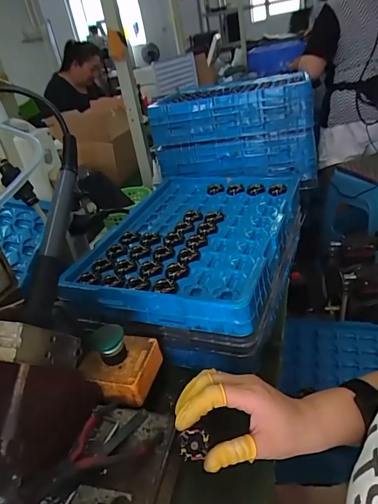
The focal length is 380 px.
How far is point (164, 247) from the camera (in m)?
0.568
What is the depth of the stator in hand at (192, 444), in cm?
33.4
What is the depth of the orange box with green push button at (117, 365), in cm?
42.2
